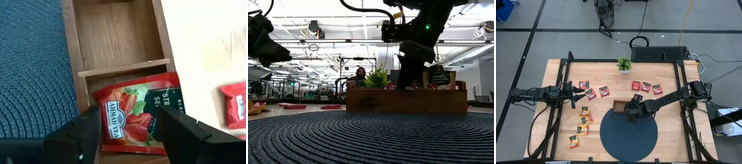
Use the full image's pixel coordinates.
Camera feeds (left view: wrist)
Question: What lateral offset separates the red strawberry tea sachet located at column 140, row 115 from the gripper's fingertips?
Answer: About 1.4 centimeters to the right, I think.

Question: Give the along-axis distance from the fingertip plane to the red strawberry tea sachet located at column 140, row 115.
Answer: Looks like 2.3 centimeters.

